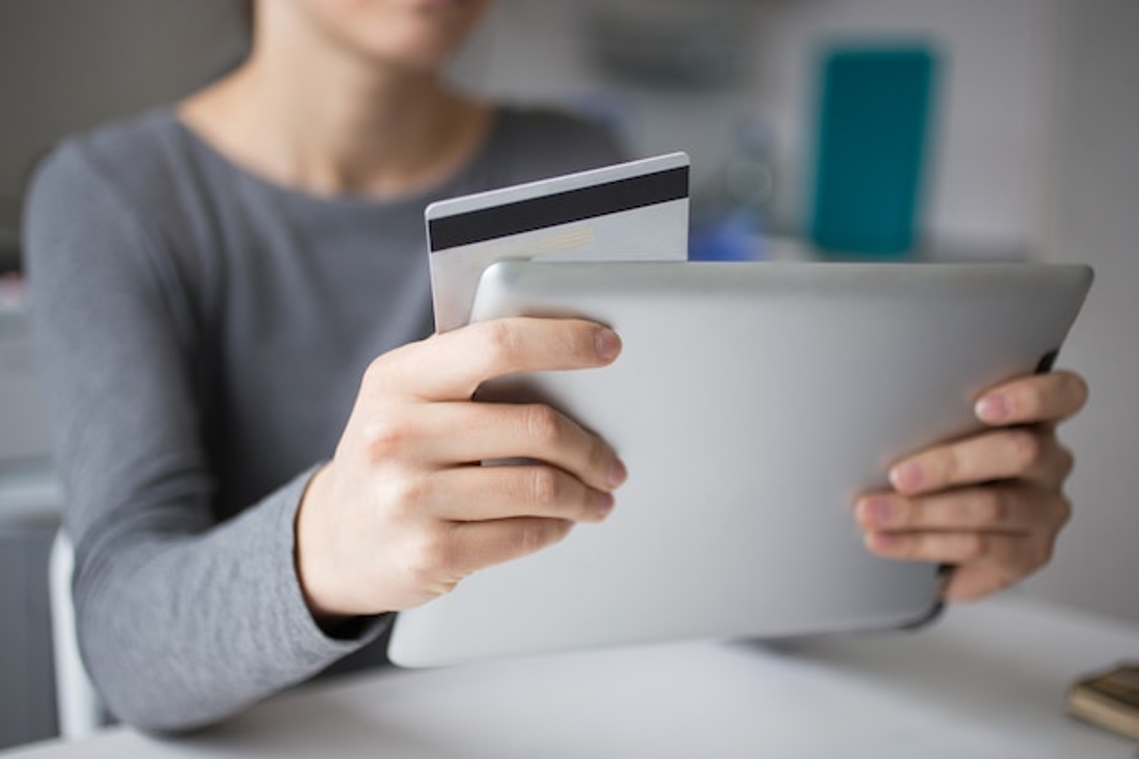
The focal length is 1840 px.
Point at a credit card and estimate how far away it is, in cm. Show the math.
Pixel: (557, 226)
Edges: (432, 259), (686, 192)
Apparent span = sqrt((686 - 432)^2 + (259 - 192)^2) = 263 px
Actual span: about 9.1 cm
Depth = focal length * actual span / apparent span = 1840 * 9.1 / 263 = 63.7 cm
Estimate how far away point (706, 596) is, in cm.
74.6
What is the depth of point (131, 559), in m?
0.78
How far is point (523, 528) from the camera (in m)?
0.68
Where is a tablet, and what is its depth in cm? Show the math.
Pixel: (745, 443)
Edges: (390, 645), (1088, 268)
Apparent span = sqrt((1088 - 390)^2 + (645 - 268)^2) = 793 px
Actual span: about 30.5 cm
Depth = focal length * actual span / apparent span = 1840 * 30.5 / 793 = 70.8 cm
